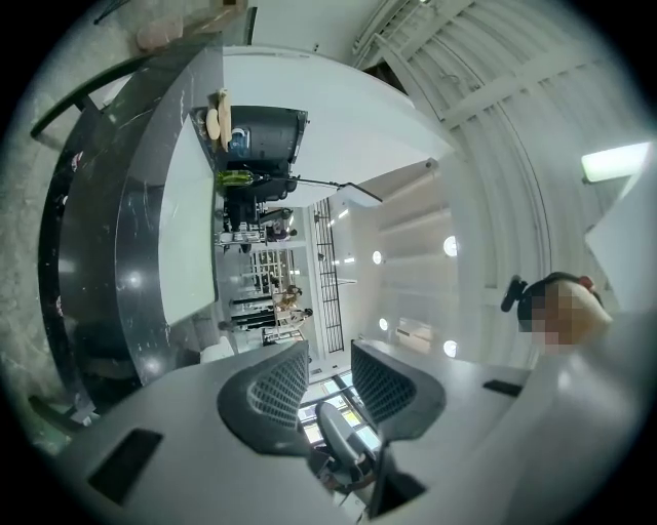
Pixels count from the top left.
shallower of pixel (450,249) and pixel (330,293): Pixel (450,249)
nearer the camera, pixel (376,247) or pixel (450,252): Pixel (450,252)
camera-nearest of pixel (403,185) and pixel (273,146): Pixel (273,146)
